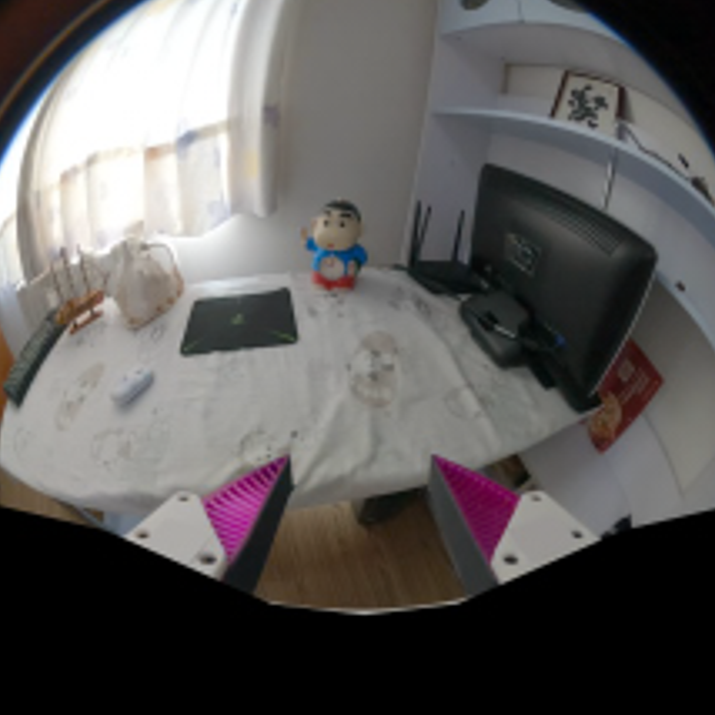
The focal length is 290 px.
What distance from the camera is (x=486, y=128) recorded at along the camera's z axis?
72.5 cm

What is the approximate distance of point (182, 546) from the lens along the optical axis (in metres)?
0.06

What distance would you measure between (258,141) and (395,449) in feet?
2.70

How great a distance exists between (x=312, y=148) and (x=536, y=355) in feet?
2.80

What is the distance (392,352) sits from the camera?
1.903 feet

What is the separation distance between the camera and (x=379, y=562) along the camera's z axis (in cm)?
92.4

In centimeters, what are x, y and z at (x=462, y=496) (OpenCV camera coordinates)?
(4.4, 5.9, 10.8)

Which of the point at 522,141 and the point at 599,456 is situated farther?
the point at 522,141

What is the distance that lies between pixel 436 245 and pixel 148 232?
1034 millimetres

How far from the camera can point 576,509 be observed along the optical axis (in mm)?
479

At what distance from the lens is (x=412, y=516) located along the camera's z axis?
109.2cm

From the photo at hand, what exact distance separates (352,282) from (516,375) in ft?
1.50

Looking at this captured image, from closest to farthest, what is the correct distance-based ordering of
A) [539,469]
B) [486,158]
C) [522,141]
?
[539,469], [522,141], [486,158]

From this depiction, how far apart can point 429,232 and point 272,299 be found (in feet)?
2.14

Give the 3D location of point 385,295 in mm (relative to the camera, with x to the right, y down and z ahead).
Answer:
(73, -159, 739)

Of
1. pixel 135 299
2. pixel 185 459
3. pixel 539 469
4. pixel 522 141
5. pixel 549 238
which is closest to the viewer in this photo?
pixel 185 459

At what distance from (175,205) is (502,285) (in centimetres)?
93.7

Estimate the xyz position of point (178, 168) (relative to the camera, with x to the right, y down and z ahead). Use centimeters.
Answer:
(-50.4, -51.9, 56.0)

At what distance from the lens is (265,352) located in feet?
1.77

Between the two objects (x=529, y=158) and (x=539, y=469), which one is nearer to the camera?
(x=539, y=469)

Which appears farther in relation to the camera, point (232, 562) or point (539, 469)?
point (539, 469)

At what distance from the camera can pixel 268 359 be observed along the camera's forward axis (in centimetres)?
53.0

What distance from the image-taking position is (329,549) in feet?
3.11
